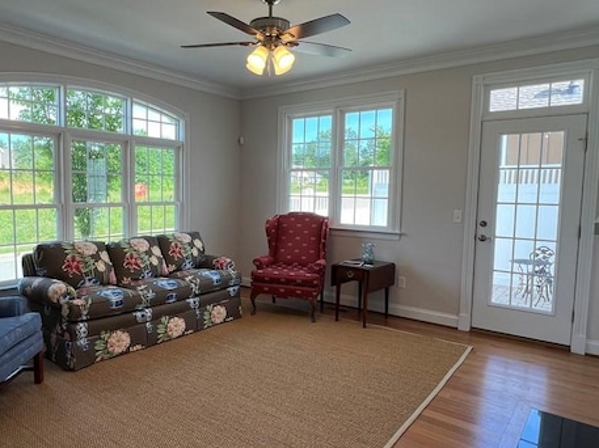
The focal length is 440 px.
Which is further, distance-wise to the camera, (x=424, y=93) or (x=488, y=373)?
(x=424, y=93)

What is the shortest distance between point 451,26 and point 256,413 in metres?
3.26

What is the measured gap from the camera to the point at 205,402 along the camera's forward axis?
2705 mm

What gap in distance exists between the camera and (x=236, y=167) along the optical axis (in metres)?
5.92

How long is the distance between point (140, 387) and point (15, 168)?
2264mm

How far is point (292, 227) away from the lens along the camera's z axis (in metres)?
5.13

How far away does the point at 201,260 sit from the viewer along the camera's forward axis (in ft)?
15.2

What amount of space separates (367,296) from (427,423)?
6.19 feet

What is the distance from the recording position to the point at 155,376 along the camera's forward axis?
9.97ft

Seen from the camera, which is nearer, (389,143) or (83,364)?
(83,364)

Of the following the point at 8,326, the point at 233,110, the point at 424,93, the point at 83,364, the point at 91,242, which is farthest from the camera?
the point at 233,110

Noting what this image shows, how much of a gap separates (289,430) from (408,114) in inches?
134

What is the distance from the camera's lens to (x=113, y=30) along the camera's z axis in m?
3.59

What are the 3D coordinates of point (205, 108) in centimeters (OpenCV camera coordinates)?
(-119, -144, 539)

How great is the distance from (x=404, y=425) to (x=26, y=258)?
10.3ft

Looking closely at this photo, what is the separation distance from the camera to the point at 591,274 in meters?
3.93

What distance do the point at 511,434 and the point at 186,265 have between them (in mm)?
3102

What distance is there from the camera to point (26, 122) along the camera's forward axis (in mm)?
3651

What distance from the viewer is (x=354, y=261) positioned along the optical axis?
15.6 ft

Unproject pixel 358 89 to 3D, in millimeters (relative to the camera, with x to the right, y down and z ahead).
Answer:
(635, -1488, 4975)

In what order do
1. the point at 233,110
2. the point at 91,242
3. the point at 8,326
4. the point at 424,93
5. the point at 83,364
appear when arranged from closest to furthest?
the point at 8,326
the point at 83,364
the point at 91,242
the point at 424,93
the point at 233,110

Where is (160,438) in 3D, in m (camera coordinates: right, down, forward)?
(-0.75, 1.15, 2.29)
